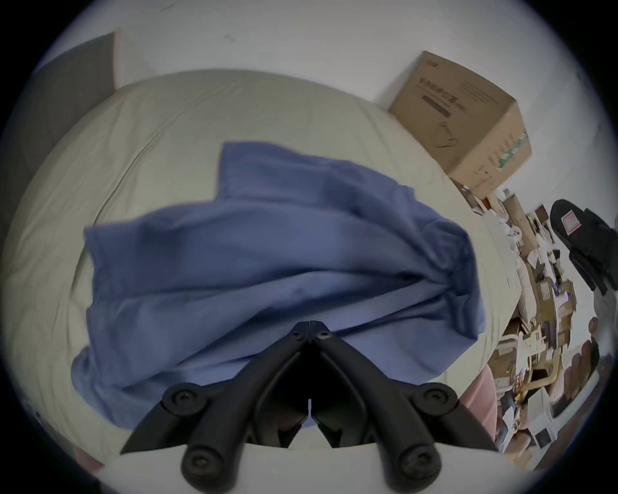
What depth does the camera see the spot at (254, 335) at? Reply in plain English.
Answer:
Relative to the camera, the spot at (254, 335) sits at a depth of 5.3 in.
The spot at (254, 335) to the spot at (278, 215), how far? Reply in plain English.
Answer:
A string stretched from the spot at (254, 335) to the spot at (278, 215) would measure 4.4 in.
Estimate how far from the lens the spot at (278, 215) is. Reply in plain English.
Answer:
In camera coordinates, the spot at (278, 215) has a depth of 6.9 in.
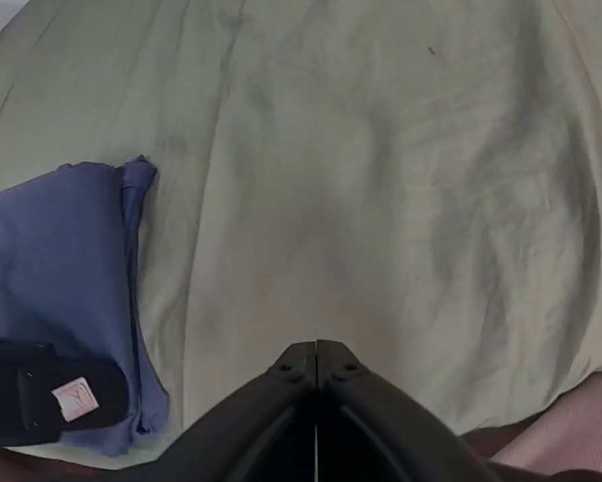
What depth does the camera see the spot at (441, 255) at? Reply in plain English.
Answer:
Relative to the camera, the spot at (441, 255) sits at a depth of 6.3 in.
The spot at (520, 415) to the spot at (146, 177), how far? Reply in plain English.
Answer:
A string stretched from the spot at (520, 415) to the spot at (146, 177) would measure 9.8 in.
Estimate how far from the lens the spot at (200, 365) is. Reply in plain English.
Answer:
In camera coordinates, the spot at (200, 365) has a depth of 7.5 in.
